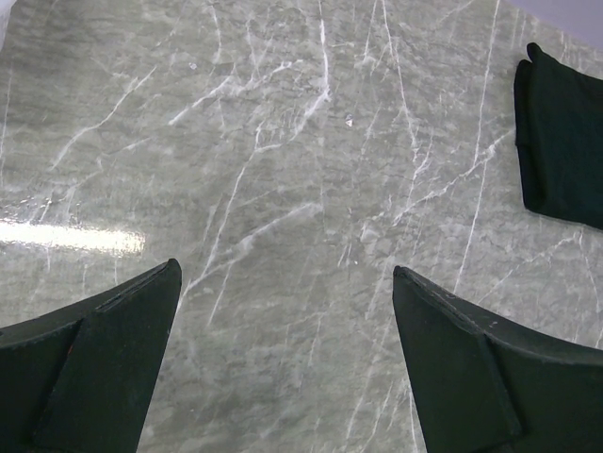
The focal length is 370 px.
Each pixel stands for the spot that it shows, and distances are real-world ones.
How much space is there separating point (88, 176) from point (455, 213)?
0.407 m

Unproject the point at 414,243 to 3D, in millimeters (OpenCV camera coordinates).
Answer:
(133, 18, 431)

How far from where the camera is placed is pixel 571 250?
553mm

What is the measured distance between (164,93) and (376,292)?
290mm

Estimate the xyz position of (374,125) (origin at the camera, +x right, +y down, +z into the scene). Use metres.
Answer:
(0.088, -0.122, 0.436)

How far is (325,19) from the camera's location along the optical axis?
433 mm

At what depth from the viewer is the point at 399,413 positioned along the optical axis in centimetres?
38.5

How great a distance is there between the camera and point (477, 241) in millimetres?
473

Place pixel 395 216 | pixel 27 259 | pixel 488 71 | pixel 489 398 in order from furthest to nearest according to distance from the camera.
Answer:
1. pixel 488 71
2. pixel 395 216
3. pixel 27 259
4. pixel 489 398

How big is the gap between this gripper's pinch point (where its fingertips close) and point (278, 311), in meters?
0.211

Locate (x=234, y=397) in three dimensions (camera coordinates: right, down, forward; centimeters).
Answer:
(-5.8, 14.8, 32.1)

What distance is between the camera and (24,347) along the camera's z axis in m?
0.067

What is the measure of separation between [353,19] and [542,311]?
46.1 cm

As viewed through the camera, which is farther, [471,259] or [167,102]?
[471,259]

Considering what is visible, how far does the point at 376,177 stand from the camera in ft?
1.391

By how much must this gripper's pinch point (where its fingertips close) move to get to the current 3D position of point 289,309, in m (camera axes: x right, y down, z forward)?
(-0.004, 0.059, 0.206)

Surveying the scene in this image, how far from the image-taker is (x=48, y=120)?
298mm

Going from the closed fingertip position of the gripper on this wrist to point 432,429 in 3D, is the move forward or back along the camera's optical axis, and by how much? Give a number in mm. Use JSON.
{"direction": "back", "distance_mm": 44}

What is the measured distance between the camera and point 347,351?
1.225 feet

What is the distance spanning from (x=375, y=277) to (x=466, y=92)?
1.020 feet

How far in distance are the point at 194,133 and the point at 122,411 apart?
285mm

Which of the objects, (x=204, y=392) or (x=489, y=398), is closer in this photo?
(x=489, y=398)

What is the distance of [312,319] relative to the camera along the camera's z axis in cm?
36.3

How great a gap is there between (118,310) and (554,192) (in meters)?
0.584

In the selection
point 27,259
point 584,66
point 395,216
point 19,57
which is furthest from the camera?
point 584,66

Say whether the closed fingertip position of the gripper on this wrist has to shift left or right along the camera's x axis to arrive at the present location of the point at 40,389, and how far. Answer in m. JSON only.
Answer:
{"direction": "left", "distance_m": 0.045}

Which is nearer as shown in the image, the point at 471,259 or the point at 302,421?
the point at 302,421
